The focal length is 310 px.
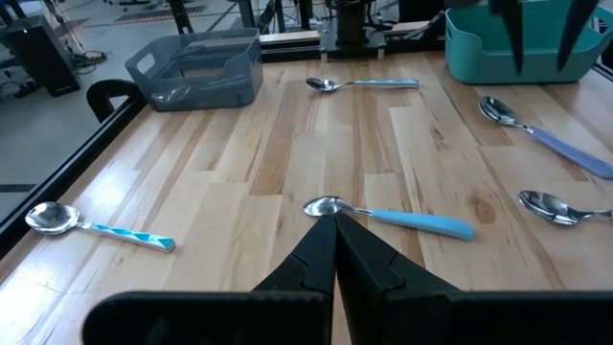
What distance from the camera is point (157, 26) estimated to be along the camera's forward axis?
412.9 cm

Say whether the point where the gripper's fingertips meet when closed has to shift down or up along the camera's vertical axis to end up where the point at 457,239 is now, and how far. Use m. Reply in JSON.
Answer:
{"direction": "down", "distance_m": 0.037}

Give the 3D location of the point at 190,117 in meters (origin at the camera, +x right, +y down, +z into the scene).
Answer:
(-0.188, -0.092, 0.493)

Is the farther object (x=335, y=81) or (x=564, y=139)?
(x=335, y=81)

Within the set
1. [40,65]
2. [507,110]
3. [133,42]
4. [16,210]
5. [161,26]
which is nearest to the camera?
[16,210]

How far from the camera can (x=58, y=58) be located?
285.7 cm

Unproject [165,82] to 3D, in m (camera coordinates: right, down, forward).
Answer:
(-0.225, -0.145, 0.485)

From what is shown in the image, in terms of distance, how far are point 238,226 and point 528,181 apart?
297 mm

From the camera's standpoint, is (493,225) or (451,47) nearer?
(493,225)

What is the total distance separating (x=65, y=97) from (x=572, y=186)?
12.226 ft

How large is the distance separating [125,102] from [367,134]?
1.347 ft

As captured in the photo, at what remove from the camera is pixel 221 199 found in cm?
34.2

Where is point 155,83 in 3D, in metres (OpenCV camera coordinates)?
(-0.242, -0.144, 0.487)

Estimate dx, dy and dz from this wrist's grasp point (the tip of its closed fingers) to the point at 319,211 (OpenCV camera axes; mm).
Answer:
(1, 17, 200)

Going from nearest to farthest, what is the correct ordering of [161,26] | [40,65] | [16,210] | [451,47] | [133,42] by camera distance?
[16,210] → [451,47] → [40,65] → [133,42] → [161,26]

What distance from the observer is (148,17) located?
4.57 m

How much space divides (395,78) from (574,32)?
254 millimetres

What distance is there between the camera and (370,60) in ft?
1.91

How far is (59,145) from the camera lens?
2.26 meters

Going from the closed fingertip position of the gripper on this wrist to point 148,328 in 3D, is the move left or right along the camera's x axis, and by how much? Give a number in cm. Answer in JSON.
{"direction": "left", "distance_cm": 2.8}

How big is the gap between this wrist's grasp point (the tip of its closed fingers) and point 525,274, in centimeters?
21.5

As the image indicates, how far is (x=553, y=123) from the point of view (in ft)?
1.25

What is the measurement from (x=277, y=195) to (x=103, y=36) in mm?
4908

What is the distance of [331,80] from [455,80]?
0.656 feet

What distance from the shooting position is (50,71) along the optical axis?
2.87 metres

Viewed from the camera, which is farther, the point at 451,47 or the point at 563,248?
the point at 451,47

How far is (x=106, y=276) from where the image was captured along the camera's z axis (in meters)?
0.28
